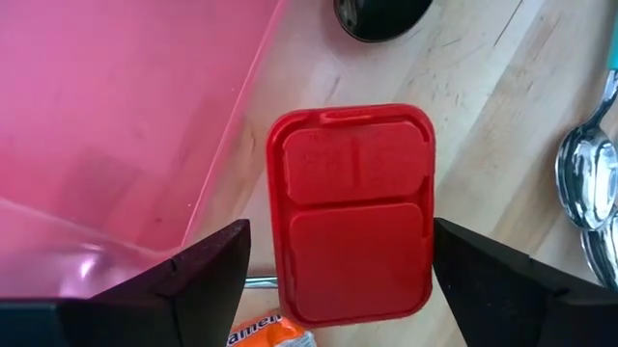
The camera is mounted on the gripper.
The pink tray at (126, 116), left or right of the fingertips, and how much (cm)?
=> left 10.1
Along the gripper's pointing direction, how far is the fingertip plane from the pink tray at (126, 116) (cm)? Number only.
=> 5.7
For pointing straight at the pink tray at (126, 116), is the needed shift up or down in the camera frame?
=> up
